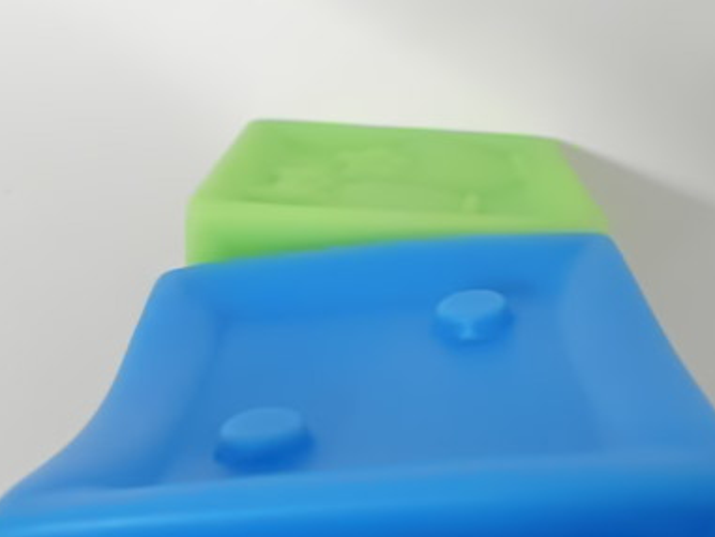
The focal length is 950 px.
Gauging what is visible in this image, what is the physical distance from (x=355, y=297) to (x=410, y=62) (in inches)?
2.67

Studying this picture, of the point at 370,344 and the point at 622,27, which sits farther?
the point at 622,27

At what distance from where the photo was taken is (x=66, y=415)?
18.3 cm

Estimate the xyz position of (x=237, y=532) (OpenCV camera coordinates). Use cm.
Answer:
(-0.9, 1.9, 7.2)

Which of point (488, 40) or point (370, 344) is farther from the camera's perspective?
point (488, 40)

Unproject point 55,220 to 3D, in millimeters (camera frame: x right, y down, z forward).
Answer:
(-53, -9, 171)

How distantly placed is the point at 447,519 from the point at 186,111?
10.9 cm

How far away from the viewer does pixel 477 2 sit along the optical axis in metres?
0.155

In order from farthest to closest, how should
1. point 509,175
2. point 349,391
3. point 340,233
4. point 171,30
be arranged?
point 171,30
point 509,175
point 340,233
point 349,391

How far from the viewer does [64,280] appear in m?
0.174

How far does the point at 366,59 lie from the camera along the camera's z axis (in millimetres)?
159

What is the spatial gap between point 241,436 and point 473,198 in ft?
0.195

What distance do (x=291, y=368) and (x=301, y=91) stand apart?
0.262ft

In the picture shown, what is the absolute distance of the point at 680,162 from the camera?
0.531ft

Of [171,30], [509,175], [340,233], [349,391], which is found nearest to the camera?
[349,391]

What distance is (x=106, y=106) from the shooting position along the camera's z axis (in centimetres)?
16.4

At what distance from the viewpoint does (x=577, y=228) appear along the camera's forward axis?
4.65 inches

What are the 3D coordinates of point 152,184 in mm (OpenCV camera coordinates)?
(-36, -15, 168)

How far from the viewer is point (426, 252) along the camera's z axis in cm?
10.4

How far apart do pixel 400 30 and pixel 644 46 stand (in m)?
0.041

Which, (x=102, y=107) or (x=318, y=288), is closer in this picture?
(x=318, y=288)

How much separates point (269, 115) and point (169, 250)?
0.100 feet

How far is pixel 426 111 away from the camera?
16.1 cm
